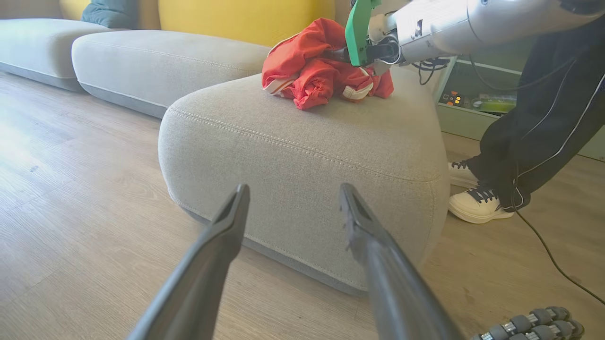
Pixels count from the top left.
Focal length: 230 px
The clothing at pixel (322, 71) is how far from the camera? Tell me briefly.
Estimated at 39.8 cm.
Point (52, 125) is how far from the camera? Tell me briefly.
Estimated at 100.4 cm.
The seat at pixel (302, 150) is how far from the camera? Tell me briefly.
Estimated at 37.1 cm.
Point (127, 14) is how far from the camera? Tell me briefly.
Estimated at 142.7 cm.
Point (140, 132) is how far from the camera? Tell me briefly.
Estimated at 103.9 cm.
